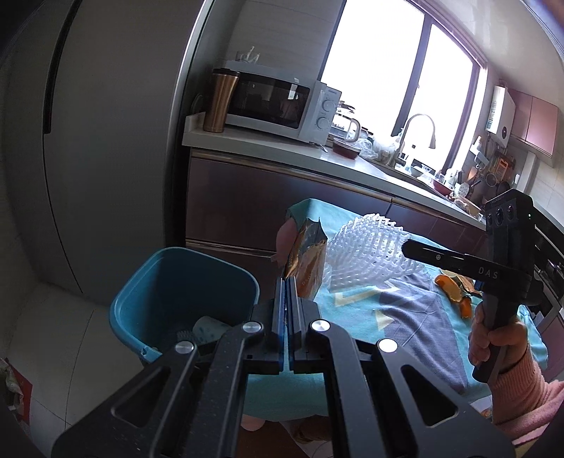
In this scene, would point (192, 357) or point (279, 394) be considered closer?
point (192, 357)

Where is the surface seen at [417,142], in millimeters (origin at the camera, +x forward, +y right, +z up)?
(1194, 915, 587)

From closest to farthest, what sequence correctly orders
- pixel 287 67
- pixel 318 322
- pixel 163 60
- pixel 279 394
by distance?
pixel 318 322 < pixel 279 394 < pixel 163 60 < pixel 287 67

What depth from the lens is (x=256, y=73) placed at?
616 millimetres

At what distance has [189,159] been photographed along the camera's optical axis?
56.9 cm

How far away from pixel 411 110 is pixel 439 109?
0.346 metres

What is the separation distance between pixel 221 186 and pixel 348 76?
1086mm

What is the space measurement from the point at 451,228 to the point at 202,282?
1180 mm

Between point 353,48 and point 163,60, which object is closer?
point 163,60

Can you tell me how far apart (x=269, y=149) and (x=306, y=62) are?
0.721m

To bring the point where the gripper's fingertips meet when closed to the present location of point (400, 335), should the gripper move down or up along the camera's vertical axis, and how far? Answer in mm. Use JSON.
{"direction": "down", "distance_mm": 113}

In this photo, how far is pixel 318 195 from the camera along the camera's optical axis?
695 mm

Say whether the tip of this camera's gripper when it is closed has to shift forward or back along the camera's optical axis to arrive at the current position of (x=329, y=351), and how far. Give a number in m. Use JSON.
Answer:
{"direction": "back", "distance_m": 0.066}

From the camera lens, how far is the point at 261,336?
0.075 metres

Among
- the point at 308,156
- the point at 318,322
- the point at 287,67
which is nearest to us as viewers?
the point at 318,322

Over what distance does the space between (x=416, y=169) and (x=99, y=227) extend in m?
1.781

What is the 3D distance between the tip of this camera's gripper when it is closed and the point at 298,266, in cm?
2.1

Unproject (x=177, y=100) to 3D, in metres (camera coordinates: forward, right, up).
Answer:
(0.422, -0.261, 0.316)

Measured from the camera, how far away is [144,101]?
0.375 metres

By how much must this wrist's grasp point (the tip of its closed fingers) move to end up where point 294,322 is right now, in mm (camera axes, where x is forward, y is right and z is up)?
(-50, 4, -3)

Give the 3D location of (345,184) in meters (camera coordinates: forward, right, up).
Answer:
(0.687, 0.204, 0.144)

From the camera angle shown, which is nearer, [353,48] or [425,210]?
[425,210]

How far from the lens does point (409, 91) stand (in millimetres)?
1114

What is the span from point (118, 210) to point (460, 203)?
1613mm

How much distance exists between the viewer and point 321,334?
73 mm

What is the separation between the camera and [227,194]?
0.648 metres

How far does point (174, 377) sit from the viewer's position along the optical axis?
0.048 meters
